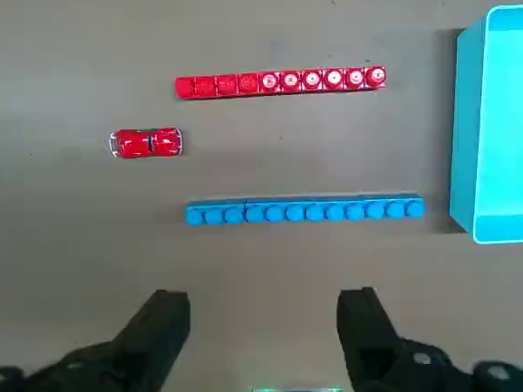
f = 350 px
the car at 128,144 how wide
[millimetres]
41 millimetres

